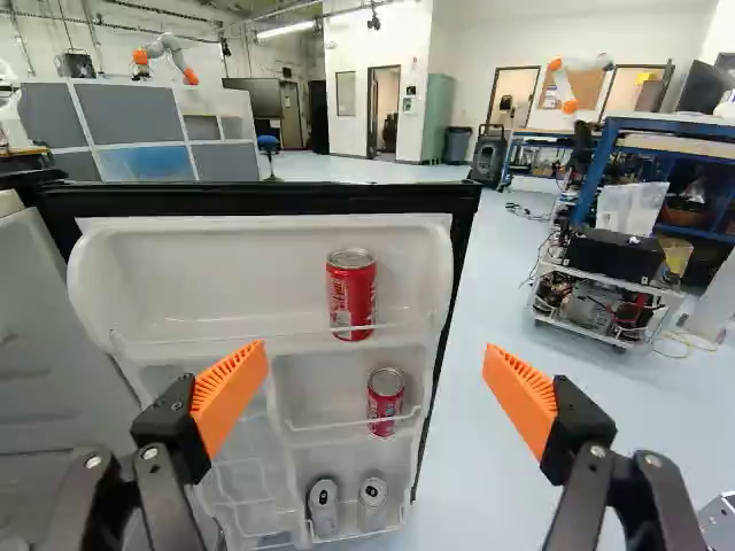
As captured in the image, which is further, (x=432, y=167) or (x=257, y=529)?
(x=432, y=167)

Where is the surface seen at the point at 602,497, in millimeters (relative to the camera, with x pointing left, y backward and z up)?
(-72, -86, -68)

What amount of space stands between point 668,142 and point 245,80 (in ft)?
29.83

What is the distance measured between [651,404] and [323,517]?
1.25m

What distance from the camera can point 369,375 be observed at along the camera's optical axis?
427 millimetres

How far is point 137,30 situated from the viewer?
569.4 centimetres

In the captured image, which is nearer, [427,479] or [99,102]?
[427,479]

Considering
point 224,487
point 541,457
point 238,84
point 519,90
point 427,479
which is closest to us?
point 541,457

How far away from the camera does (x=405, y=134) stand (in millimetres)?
6923

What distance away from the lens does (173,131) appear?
2.94 m

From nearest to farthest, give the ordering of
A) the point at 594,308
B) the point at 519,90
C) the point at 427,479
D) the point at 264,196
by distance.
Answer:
the point at 264,196 → the point at 427,479 → the point at 594,308 → the point at 519,90

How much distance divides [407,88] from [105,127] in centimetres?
604.2

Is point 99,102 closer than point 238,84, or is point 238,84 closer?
point 99,102

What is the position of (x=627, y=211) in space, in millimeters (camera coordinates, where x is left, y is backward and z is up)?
(-1144, -1249, 349)

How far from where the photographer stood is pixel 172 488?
0.09 meters

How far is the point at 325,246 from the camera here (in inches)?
12.83

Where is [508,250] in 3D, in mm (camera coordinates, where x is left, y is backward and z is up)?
(-1107, -2362, 313)

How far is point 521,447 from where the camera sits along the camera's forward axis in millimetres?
884

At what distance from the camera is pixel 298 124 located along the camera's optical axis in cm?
851.5

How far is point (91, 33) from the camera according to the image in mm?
5157

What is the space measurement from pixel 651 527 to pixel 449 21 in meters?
8.69

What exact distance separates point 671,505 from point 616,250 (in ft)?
4.36

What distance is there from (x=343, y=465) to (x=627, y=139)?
228.6 centimetres
